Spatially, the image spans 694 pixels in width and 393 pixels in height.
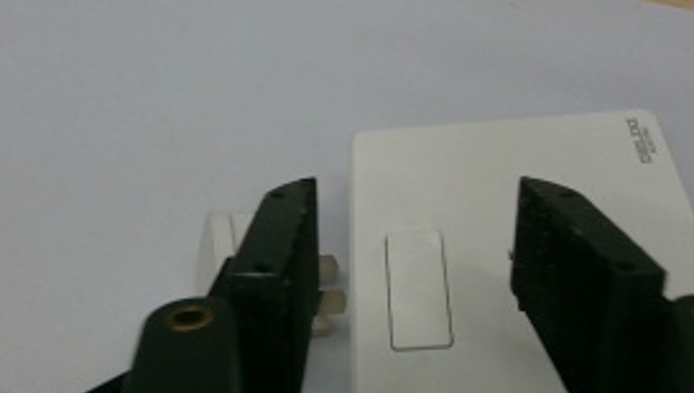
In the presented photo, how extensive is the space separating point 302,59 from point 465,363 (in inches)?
5.22

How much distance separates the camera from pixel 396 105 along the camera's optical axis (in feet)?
0.632

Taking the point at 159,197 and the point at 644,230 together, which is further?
the point at 159,197

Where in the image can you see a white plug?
(223, 236)

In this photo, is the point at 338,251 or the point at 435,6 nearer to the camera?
the point at 338,251

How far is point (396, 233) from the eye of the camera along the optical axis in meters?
0.139

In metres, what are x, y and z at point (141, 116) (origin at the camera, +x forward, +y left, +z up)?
(0.205, 0.075, 0.029)

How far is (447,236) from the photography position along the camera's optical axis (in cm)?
13.7

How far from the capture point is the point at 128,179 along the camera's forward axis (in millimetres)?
190

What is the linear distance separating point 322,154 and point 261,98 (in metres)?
0.035

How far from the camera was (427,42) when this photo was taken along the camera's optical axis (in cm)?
20.7

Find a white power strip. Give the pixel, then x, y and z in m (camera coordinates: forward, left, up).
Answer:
(468, 213), at (0.140, -0.031, -0.004)

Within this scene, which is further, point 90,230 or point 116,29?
point 116,29

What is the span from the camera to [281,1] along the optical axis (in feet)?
0.754

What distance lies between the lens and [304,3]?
0.227 meters

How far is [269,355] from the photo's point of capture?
0.073 meters

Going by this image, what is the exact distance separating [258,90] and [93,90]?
0.216 ft

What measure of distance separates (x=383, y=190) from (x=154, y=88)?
0.368ft

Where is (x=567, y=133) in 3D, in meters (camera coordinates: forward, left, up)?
(0.149, -0.060, 0.017)
